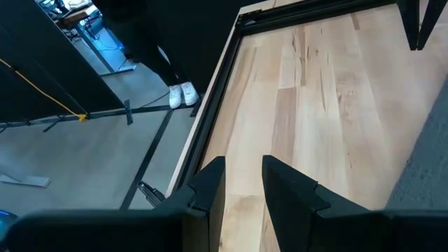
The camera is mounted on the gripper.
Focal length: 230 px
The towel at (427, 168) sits two hundred twenty-five millimetres from the gripper's fingertips.
